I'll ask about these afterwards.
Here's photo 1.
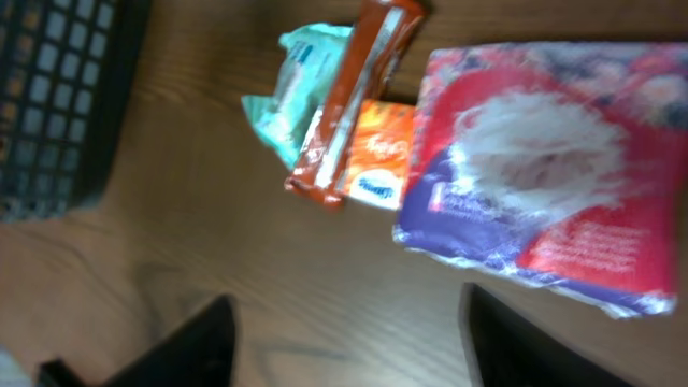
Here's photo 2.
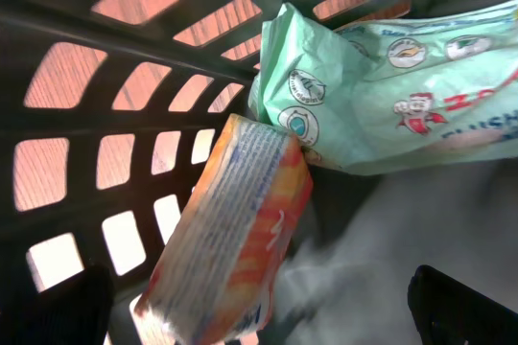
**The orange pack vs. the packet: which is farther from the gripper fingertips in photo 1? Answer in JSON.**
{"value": "packet"}

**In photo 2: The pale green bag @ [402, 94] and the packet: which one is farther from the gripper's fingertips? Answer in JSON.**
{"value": "pale green bag"}

